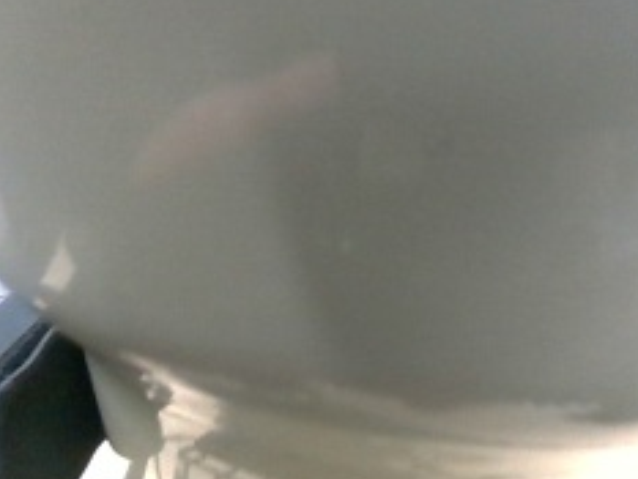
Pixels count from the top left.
Q: Estimate the distance between the camera and the spot at pixel 502,272. Don't use digits.
A: five centimetres
Q: Guess how far the spot at pixel 622,203 is from the lens. Don't use digits.
A: four centimetres
Q: How far into the scene is the spot at pixel 47,390, counting from the camera? Don't use digits.
A: seven centimetres
Q: Does the camera see the spot at pixel 78,395 at a greater distance than the spot at pixel 543,313?
A: yes
